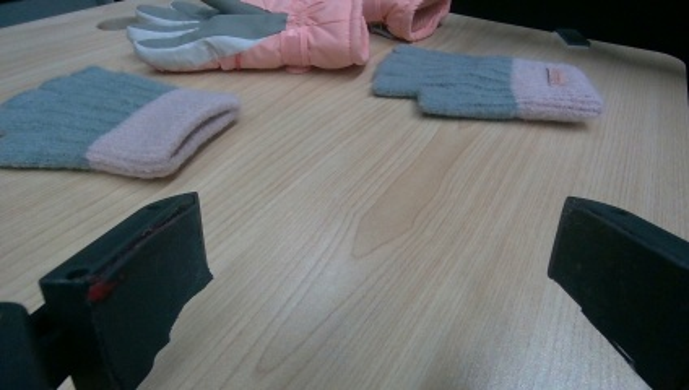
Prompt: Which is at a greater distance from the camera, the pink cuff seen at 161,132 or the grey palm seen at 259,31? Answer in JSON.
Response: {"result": "grey palm"}

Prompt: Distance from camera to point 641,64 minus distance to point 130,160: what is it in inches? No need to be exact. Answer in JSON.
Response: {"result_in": 5}

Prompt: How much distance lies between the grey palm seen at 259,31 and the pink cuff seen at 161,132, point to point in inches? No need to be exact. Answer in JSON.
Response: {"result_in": 5}

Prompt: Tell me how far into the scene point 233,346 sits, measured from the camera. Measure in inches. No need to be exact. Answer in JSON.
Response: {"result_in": 5}

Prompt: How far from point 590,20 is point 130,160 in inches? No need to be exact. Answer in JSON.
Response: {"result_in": 19}

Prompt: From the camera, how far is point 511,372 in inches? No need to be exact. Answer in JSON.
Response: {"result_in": 5}

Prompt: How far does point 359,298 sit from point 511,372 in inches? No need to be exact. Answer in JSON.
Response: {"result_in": 2}

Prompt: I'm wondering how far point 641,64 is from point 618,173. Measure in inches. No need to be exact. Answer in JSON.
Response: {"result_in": 8}

